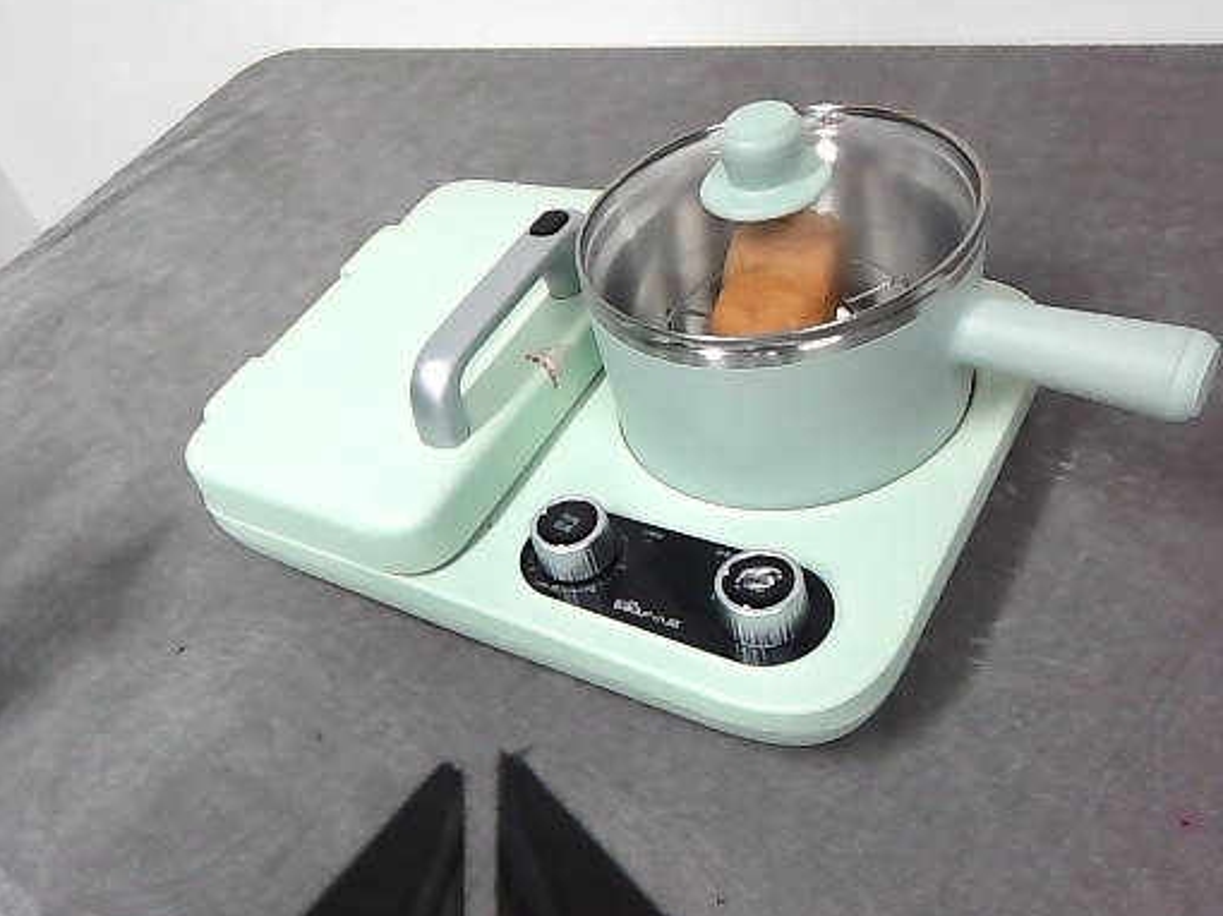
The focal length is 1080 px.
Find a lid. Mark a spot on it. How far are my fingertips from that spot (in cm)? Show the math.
Where the fingertips would meet: pixel (483, 798), depth: about 12.3 cm
Lid: pixel (905, 188), depth: about 43.4 cm
Ahead = object depth - fingertip depth = 43.4 - 12.3 = 31.1 cm
Right of the fingertips: about 17.1 cm
Down from the fingertips: about -17.0 cm
Total distance = sqrt(ahead^2 + right^2 + down^2) = sqrt(31.1^2 + 17.1^2 + (-17.0)^2) = 39.4 cm
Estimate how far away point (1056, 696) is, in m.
0.42
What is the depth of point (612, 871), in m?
0.09
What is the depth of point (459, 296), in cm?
55.9
